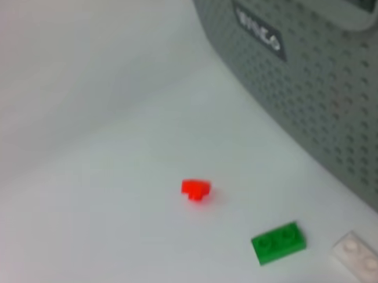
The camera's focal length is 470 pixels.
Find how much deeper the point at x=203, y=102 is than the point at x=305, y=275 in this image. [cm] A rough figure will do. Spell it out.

Eleven centimetres.

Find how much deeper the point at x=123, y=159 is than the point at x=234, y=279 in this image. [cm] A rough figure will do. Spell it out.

Nine centimetres.

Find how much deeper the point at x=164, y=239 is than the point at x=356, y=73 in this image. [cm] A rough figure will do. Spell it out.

Twelve centimetres.

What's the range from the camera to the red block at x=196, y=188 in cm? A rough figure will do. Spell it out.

Thirty-four centimetres.

